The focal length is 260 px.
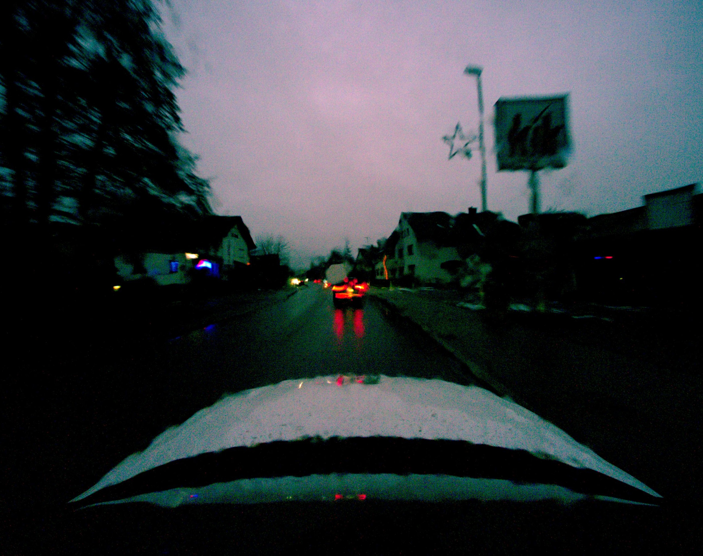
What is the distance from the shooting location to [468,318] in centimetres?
854

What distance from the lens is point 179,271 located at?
21488 mm

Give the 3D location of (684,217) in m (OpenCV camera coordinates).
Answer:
(12.92, -2.27, 10.34)

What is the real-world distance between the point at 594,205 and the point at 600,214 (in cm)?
55

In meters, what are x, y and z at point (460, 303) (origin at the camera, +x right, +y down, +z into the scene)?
(5.14, 1.33, 13.01)

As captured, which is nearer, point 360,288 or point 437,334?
point 437,334

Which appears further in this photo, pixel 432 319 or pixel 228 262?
pixel 228 262

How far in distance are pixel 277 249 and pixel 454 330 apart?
51.5 meters

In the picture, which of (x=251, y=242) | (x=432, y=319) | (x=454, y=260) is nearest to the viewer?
(x=432, y=319)

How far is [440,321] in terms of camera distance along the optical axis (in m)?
8.11

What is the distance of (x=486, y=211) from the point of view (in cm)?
889

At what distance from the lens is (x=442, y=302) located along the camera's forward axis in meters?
14.0

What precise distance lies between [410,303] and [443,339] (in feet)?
24.3

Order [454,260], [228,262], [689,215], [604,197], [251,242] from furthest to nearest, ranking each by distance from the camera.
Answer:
[251,242], [454,260], [228,262], [604,197], [689,215]

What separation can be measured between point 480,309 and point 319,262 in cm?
3063

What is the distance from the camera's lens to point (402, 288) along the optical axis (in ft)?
97.3

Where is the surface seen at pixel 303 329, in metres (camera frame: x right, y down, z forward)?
(-1.60, 1.60, 7.98)

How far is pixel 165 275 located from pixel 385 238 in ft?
127

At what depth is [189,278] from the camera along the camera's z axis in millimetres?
26803

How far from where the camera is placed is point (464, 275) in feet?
117

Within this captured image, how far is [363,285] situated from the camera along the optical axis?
619 inches

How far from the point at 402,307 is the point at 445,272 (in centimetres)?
2539

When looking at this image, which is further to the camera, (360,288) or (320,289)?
(320,289)
